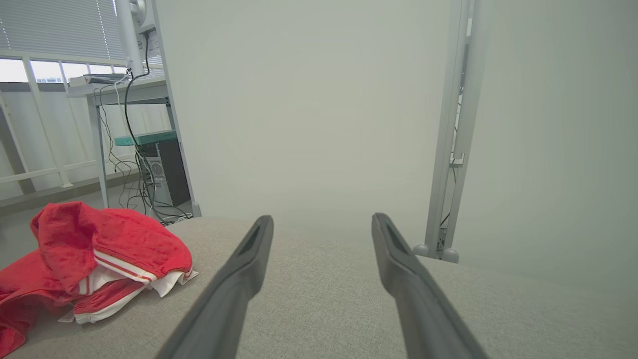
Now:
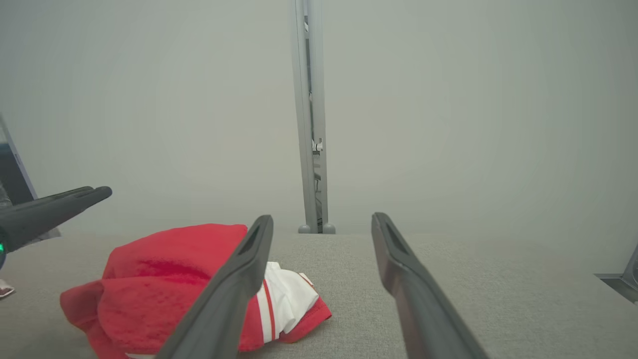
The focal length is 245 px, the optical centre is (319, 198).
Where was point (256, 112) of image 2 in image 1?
[393, 120]
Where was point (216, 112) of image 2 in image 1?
[351, 118]
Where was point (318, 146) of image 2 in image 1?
[456, 160]
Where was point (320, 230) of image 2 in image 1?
[439, 255]
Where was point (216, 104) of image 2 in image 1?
[353, 109]
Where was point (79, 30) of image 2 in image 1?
[244, 39]
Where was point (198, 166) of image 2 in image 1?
[324, 168]
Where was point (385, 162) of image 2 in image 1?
[544, 190]
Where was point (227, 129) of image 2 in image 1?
[359, 135]
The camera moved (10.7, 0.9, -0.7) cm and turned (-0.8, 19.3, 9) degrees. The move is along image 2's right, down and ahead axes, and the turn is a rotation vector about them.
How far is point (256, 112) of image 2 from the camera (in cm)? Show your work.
In image 1: (393, 120)
Lens distortion: small
With the camera's turn undone = (393, 120) rotated by (0.8, -19.3, -9) degrees = (296, 115)
Parallax in x = 296 − 256 = 40 px
Pixels from centre = 296 − 319 = -23 px
Depth = (focal length × move right − pixels from centre × move ahead) ÷ parallax = (245 × 10.7 − (-23) × (-0.7)) ÷ 40 = (2621.5 − 16.1) ÷ 40 = 2605.4 ÷ 40 = 65.1 cm
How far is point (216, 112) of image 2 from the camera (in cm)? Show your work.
In image 1: (351, 118)
Lens distortion: small
With the camera's turn undone = (351, 118) rotated by (0.8, -19.3, -9) degrees = (254, 115)
Parallax in x = 254 − 216 = 38 px
Pixels from centre = 254 − 319 = -65 px
Depth = (focal length × move right − pixels from centre × move ahead) ÷ parallax = (245 × 10.7 − (-65) × (-0.7)) ÷ 38 = (2621.5 − 45.5) ÷ 38 = 2576 ÷ 38 = 67.8 cm
